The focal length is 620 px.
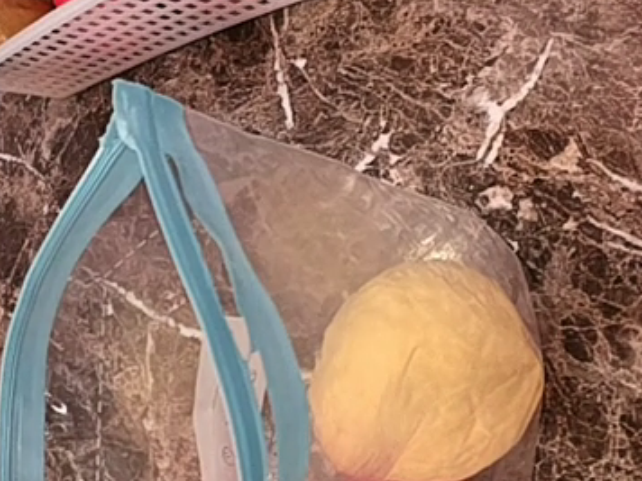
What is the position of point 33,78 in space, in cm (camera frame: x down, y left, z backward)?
(-11.9, 19.9, -39.4)

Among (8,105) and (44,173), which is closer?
(44,173)

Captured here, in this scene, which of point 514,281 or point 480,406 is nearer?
point 480,406

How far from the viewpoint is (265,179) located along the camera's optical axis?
1.073ft

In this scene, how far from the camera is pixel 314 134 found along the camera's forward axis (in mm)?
323

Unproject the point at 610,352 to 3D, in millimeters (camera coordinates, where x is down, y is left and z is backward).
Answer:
(41, -113, -220)

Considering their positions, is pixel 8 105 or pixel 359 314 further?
pixel 8 105

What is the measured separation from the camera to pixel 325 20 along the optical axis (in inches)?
13.46

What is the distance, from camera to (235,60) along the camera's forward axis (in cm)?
37.1

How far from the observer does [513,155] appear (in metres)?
0.26

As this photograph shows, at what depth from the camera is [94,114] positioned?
43.6 centimetres

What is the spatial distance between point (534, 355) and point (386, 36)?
0.19 meters

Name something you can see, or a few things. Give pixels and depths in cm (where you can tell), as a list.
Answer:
- light blue zipper strip (255, 316)
- round yellow toy fruit (430, 373): 18.1 cm

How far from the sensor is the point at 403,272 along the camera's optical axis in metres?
0.20

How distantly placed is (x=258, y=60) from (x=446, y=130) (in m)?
0.13

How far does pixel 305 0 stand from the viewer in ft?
1.16

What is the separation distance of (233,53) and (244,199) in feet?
0.35

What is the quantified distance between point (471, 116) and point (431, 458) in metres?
0.16
